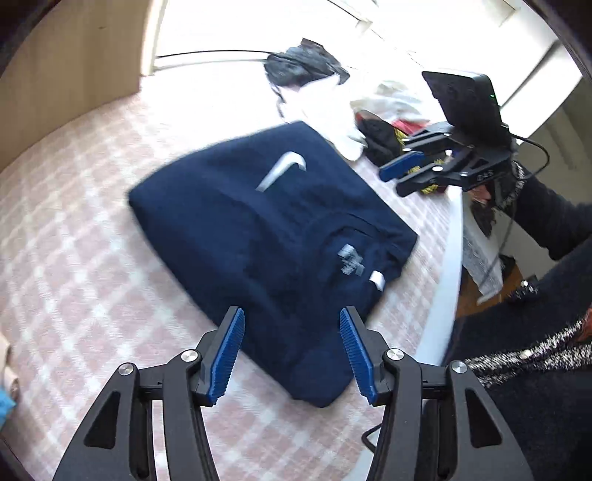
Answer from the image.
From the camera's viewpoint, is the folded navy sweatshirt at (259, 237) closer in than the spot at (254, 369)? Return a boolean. false
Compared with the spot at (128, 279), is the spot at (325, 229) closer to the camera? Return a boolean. false
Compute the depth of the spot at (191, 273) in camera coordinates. around 18.1 cm
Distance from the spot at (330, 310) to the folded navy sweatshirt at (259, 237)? around 10.0 cm
